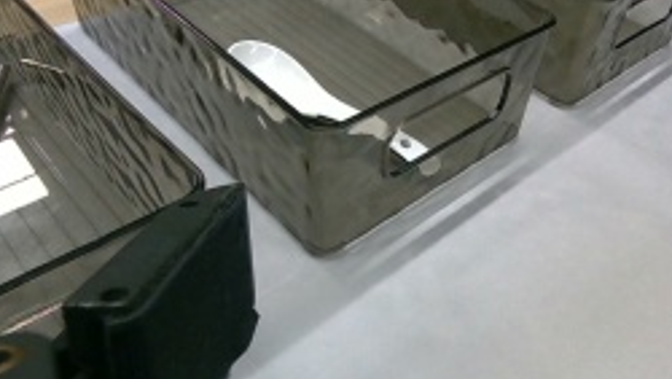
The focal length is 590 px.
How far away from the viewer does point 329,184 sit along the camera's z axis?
235 mm

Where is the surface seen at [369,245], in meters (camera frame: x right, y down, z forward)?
(0.017, 0.026, 0.273)

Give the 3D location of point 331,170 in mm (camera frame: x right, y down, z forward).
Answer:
(-1, -7, 230)

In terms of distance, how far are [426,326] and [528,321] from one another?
45 mm

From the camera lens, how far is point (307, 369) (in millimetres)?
230

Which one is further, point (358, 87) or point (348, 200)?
point (358, 87)

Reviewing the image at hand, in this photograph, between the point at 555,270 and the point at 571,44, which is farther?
the point at 571,44

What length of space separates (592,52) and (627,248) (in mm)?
123

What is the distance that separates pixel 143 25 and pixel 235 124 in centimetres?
8.2

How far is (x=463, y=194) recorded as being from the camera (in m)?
0.30

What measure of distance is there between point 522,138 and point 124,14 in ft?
0.75

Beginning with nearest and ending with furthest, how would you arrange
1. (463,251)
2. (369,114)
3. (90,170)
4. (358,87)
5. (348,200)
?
(369,114) < (348,200) < (463,251) < (90,170) < (358,87)

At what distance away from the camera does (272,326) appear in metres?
0.24

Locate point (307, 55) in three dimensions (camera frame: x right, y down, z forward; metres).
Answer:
(-0.017, -0.088, 0.385)

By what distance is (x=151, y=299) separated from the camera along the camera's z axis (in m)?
0.07

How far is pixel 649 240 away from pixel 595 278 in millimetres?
43

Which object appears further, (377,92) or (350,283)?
(377,92)

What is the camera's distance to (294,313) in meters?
0.25

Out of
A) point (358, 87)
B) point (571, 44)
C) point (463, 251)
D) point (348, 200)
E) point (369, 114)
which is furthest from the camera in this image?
point (358, 87)

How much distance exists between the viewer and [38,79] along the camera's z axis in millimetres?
315

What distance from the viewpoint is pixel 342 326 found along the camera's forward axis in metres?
0.24

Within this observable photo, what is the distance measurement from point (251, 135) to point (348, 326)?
3.60 inches

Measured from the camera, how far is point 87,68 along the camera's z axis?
23.6 cm
